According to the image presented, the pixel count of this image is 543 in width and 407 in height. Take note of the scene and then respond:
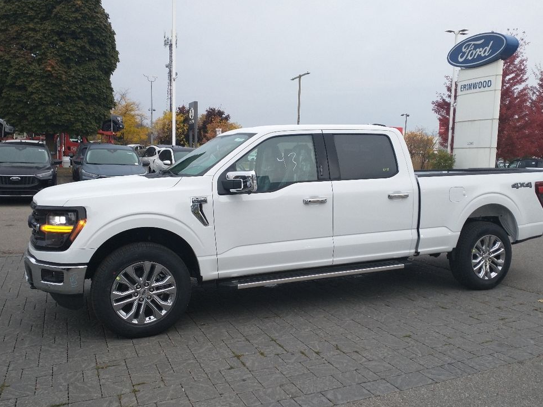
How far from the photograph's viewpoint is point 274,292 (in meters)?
6.37

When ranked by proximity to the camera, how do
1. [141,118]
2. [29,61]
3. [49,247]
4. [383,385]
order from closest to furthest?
[383,385] < [49,247] < [29,61] < [141,118]

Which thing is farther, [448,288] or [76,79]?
[76,79]

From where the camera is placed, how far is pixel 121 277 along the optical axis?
460cm

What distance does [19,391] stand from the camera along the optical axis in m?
3.68

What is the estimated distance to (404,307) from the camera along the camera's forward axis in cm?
574

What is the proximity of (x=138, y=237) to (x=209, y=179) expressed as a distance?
0.87 metres

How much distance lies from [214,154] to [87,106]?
1985cm

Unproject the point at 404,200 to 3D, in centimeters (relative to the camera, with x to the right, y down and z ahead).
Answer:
(148, -3, 581)

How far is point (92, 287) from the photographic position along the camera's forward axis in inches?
179

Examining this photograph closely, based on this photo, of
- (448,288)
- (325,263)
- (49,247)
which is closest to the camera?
(49,247)

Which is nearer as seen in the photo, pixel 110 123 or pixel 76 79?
pixel 76 79

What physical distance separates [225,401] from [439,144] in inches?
1595

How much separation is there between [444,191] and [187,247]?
10.1ft

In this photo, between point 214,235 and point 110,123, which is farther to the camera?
point 110,123

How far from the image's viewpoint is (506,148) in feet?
96.2

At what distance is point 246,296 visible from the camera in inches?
243

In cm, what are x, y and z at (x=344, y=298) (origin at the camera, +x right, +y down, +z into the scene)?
(85, 112, 609)

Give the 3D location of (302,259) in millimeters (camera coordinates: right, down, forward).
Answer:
(314, 567, 5313)

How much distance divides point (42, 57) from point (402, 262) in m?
21.1

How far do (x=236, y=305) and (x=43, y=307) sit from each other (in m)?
2.06

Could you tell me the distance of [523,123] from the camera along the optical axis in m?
28.9

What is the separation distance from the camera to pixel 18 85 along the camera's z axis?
22.1 meters
